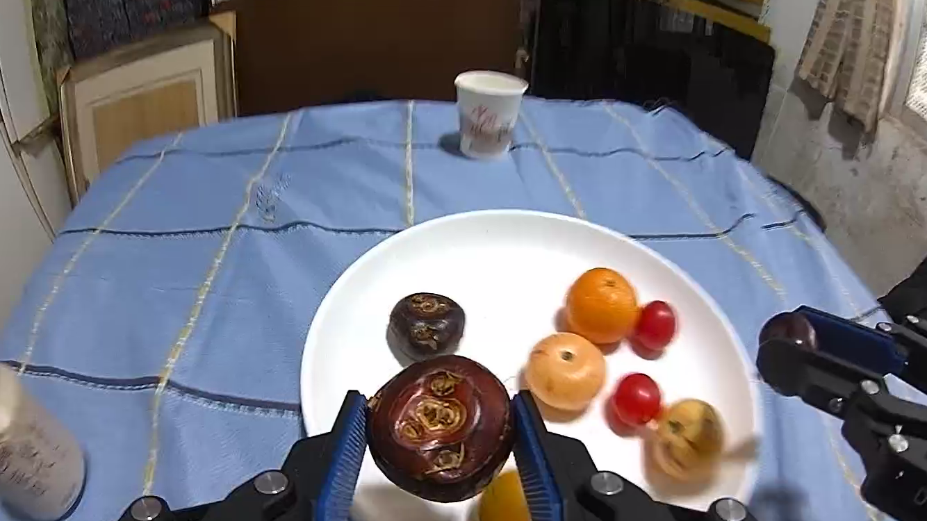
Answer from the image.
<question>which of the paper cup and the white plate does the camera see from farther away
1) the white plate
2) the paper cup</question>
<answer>2)</answer>
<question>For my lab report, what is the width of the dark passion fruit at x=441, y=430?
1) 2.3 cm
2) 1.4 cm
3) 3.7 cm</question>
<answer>3)</answer>
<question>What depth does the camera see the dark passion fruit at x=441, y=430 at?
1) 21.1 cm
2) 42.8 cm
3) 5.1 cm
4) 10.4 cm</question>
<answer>4)</answer>
